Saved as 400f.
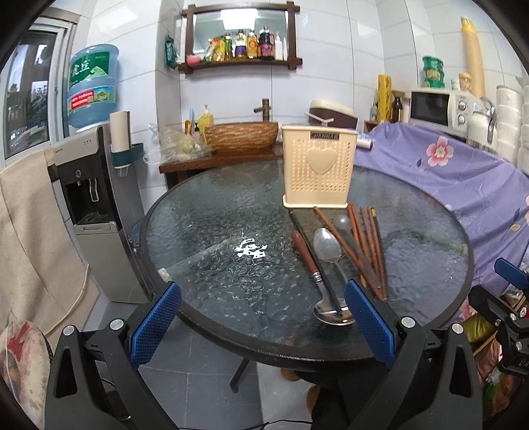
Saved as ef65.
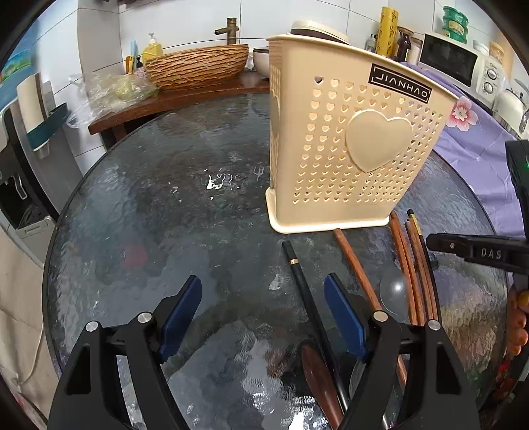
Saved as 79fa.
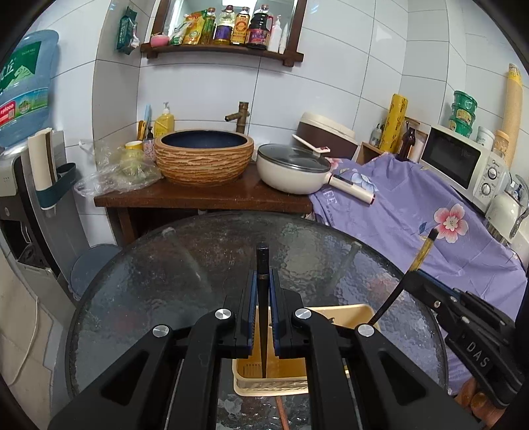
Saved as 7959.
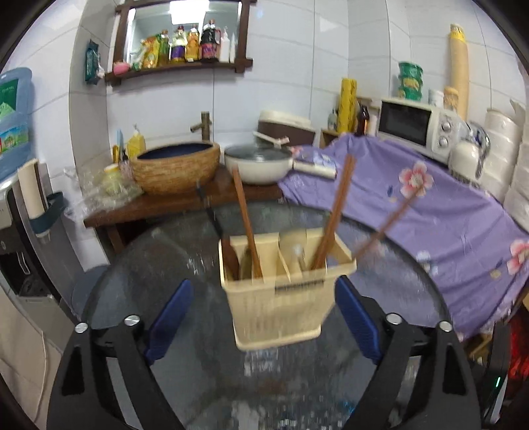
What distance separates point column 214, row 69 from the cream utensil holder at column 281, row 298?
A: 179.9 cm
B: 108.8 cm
B
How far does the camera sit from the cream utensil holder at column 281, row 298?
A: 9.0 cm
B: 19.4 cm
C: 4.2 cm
B
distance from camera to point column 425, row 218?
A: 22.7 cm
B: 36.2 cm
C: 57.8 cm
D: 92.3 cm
C
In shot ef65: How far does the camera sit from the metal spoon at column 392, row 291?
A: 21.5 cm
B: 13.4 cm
B
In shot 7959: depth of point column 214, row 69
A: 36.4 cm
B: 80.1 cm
B
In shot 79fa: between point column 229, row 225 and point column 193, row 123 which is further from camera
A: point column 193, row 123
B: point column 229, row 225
A
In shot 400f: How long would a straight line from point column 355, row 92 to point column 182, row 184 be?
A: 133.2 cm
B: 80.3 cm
A
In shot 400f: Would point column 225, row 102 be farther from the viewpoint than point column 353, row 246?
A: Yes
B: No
A
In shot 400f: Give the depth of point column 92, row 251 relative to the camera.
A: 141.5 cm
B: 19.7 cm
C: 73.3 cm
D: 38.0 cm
C
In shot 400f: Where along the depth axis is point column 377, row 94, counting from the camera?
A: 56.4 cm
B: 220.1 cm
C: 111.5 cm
C
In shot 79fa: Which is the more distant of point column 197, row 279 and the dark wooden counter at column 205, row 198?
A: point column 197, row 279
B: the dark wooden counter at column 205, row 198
B
